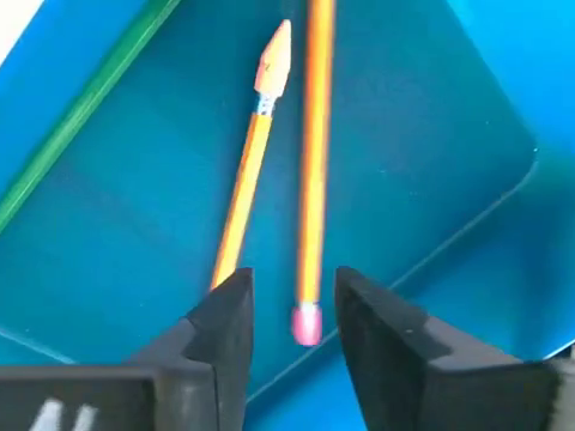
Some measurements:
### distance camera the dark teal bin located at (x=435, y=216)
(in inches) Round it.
7 inches

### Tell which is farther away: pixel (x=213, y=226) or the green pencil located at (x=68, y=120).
Pixel (x=213, y=226)

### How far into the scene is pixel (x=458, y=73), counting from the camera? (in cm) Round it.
16 centimetres

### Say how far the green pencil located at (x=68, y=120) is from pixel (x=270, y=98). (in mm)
73 millimetres

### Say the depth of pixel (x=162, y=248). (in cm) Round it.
17 centimetres

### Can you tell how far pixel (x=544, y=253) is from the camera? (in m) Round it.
0.18 metres

